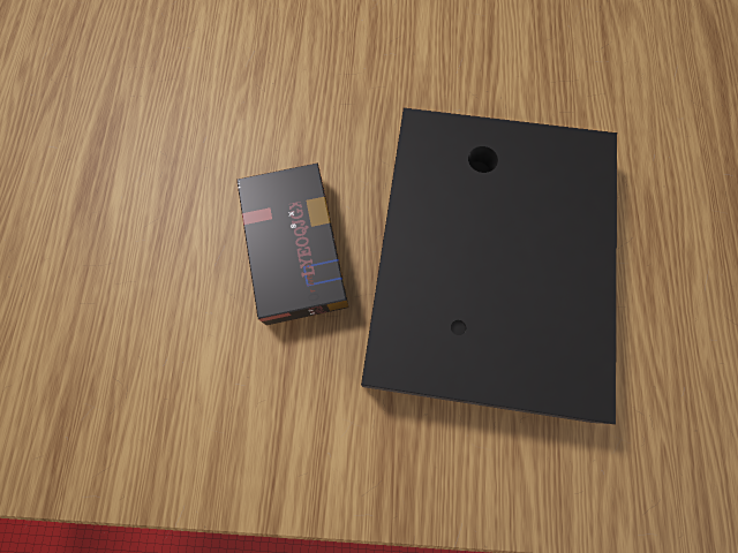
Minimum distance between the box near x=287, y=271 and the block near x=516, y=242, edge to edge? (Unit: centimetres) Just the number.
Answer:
1.7
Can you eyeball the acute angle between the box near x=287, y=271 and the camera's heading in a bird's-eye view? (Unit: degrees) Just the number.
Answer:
8
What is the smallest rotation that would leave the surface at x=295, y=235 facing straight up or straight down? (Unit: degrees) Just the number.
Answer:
0
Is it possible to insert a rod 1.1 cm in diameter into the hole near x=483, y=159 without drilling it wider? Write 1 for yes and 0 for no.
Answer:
1
